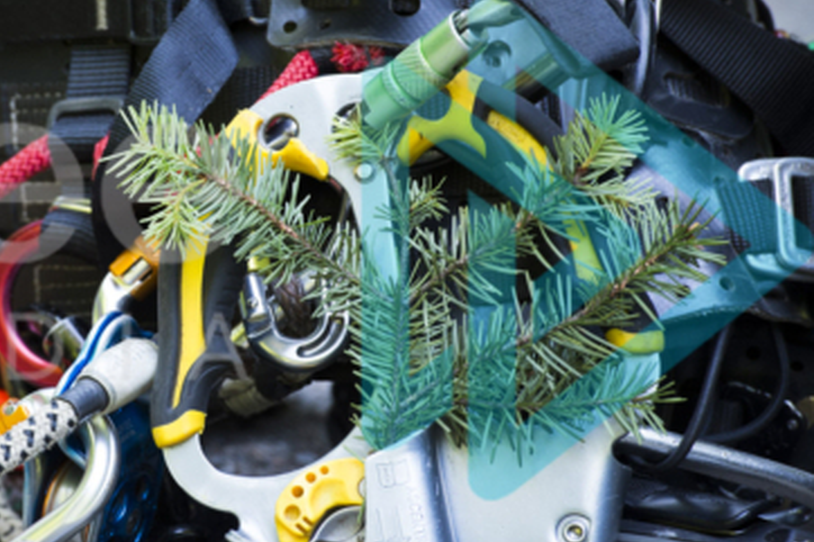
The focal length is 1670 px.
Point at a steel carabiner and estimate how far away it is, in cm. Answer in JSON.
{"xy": [284, 345], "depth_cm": 56.9}
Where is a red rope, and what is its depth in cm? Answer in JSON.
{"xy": [28, 160], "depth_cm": 68.5}
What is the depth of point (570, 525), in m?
0.550
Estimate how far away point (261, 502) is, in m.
0.570
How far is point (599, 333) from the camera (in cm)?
56.2
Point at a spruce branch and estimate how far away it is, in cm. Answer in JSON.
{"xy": [450, 271], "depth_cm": 55.7}
